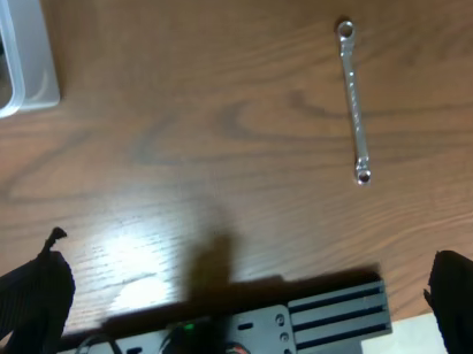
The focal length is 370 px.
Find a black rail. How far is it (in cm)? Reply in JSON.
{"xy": [330, 308], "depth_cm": 37.8}
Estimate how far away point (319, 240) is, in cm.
39.4
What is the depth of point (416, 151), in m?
0.394
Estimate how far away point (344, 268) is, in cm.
39.8
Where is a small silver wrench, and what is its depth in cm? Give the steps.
Location: (353, 101)
Opposite edges: (345, 21), (363, 184)
Apparent span = sqrt((363 - 345)^2 + (184 - 21)^2) = 164 px
True span ≈ 16.9 cm
Distance = focal length * true span / apparent span = 370 * 16.9 / 164 = 38.1 cm
